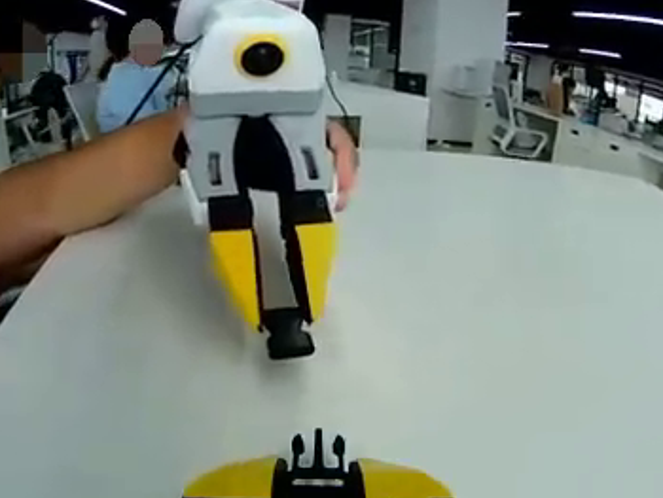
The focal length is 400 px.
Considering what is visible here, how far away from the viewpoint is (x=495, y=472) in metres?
0.135

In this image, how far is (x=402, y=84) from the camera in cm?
480.3

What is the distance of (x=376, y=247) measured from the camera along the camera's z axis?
1.039 ft

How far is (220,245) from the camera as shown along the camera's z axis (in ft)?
0.623

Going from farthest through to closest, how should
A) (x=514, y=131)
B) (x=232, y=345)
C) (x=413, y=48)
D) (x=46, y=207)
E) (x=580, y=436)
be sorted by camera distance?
(x=413, y=48) → (x=514, y=131) → (x=46, y=207) → (x=232, y=345) → (x=580, y=436)

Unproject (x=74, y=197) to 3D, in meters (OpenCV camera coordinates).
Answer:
(-0.219, -0.049, 0.291)

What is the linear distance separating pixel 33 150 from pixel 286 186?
4492 millimetres

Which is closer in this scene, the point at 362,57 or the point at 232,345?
the point at 232,345

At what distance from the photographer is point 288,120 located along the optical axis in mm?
218

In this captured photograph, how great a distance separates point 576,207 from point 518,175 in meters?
0.139

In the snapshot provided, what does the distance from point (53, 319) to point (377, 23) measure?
623.1cm

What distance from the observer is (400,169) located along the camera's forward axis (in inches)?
21.65

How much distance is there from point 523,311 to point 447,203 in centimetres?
20.7

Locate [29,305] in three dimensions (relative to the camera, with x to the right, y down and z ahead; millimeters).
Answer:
(-200, 32, 207)

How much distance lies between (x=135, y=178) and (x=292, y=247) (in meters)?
0.184

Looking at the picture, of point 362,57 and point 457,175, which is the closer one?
point 457,175

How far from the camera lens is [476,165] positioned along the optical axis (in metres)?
0.615

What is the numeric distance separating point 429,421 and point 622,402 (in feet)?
0.377

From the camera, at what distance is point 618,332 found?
0.218 metres

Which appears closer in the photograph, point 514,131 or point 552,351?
point 552,351

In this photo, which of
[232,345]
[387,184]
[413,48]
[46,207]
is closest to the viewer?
[232,345]

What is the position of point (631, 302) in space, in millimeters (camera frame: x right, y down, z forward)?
(243, 35, 254)

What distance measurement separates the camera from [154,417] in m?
0.149
